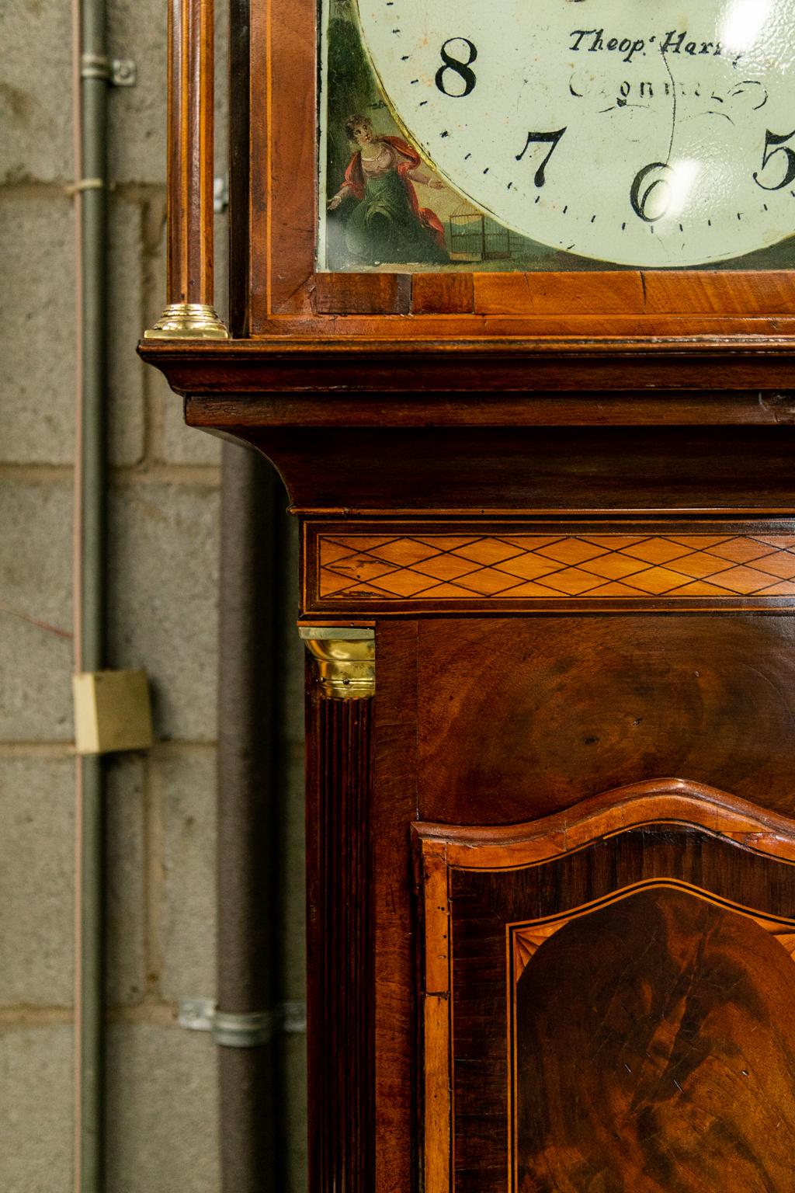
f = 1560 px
Input: Does the beige electrical box measure wider than 0.12 meters across? True or false?
Output: false
Input: i need the depth for the beige electrical box
(Unit: metres) Leave out the unit.
Output: 1.25
